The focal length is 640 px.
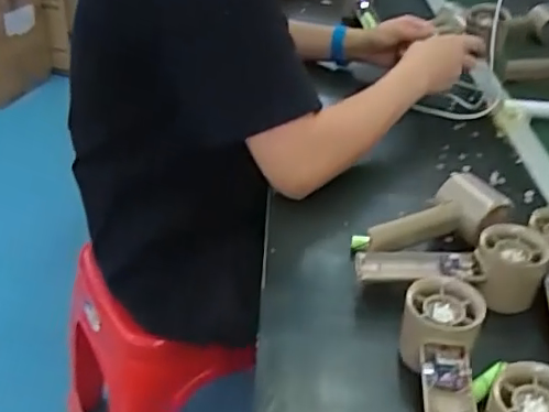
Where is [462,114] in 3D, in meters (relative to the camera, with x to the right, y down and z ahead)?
(0.249, -0.122, 0.839)

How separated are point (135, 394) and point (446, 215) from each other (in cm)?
58.7

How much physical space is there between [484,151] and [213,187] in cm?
32.7

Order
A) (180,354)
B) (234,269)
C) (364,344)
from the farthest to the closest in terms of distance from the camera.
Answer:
(180,354) > (234,269) > (364,344)

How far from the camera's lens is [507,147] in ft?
2.517

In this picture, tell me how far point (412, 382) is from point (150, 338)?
1.658 feet

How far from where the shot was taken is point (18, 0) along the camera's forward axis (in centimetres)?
244.7

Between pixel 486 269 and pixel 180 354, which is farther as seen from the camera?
pixel 180 354

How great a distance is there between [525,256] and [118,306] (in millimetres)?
563

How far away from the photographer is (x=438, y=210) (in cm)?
57.8

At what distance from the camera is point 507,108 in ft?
2.764

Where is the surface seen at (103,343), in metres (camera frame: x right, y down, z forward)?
(-0.255, 0.205, 0.965)

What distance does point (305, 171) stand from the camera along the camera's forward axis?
0.676 meters

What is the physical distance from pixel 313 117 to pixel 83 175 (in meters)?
0.347

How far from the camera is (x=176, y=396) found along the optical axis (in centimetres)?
93.3

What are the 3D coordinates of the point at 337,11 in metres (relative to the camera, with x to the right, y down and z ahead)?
(0.119, -0.368, 1.206)

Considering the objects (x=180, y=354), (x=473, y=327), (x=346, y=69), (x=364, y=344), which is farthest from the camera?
(x=346, y=69)

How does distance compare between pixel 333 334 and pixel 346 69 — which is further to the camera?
pixel 346 69

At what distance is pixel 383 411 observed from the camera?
454 mm

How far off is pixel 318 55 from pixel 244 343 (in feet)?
1.491

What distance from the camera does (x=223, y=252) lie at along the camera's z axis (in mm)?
773

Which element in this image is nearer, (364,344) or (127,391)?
(364,344)

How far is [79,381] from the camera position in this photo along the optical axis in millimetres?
1154
